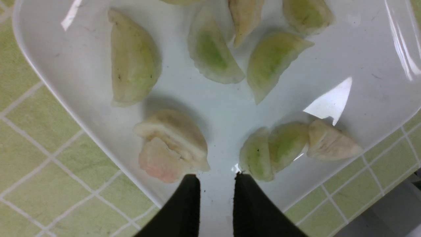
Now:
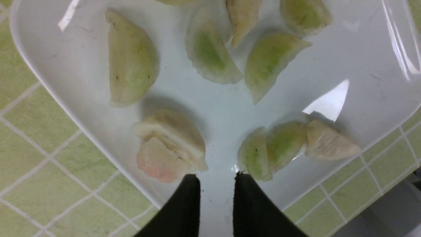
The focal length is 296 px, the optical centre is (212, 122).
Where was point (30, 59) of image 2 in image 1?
[32, 58]
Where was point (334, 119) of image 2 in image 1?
[336, 120]
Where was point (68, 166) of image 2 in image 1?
[70, 166]
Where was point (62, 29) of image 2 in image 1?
[65, 28]
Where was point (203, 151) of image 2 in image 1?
[205, 151]
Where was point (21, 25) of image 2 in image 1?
[24, 25]
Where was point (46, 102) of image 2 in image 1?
[48, 102]
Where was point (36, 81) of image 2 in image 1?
[38, 80]
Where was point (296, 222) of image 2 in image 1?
[297, 223]
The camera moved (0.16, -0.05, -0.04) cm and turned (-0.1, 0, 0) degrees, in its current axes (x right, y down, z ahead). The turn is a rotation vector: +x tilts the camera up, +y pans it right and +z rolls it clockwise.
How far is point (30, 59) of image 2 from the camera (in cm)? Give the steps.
Same point in image 1: (32, 58)
Lens distortion: small
Without the rotation = (32, 58) rotated by (0.1, 0, 0) degrees = (32, 57)
Parallax in x = 32 - 30 = 2 px, too small to triangulate
Depth by eye ~ 15.9 cm
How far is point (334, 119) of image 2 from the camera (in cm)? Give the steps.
Same point in image 1: (336, 120)
Lens distortion: small
Without the rotation = (336, 120) rotated by (0.1, 0, 0) degrees = (336, 119)
Parallax in x = 336 - 334 = 2 px, too small to triangulate
Depth by eye ~ 25.3 cm
